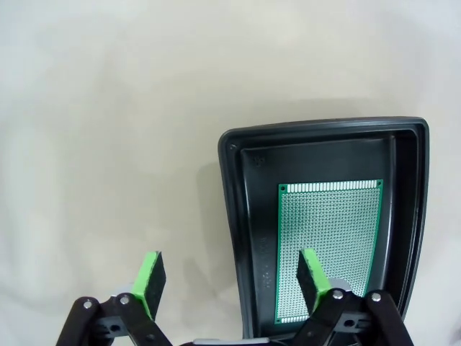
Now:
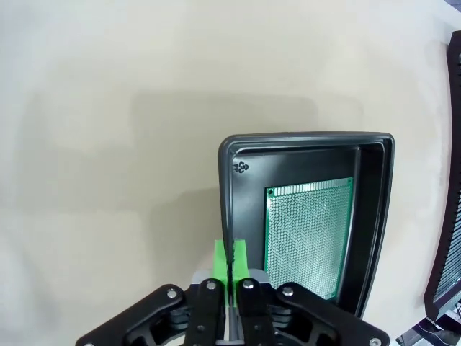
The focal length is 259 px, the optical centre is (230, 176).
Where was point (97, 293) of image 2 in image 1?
[72, 283]
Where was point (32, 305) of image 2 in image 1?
[23, 286]
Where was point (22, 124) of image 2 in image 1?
[10, 119]
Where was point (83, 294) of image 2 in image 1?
[61, 282]
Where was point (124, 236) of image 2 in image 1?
[91, 230]
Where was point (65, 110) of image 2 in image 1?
[40, 105]
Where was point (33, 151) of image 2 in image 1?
[17, 143]
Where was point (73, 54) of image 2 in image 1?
[47, 52]
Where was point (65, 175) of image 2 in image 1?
[41, 166]
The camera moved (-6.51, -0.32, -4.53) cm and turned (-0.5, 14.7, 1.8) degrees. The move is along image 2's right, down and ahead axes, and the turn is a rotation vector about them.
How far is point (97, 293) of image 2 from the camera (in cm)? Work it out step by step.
In image 1: (72, 283)
Lens distortion: too large to triangulate
Depth by eye ~ 19.3 cm
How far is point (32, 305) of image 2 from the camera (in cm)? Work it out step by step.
In image 1: (23, 286)
Lens distortion: too large to triangulate
Depth by eye ~ 17.8 cm
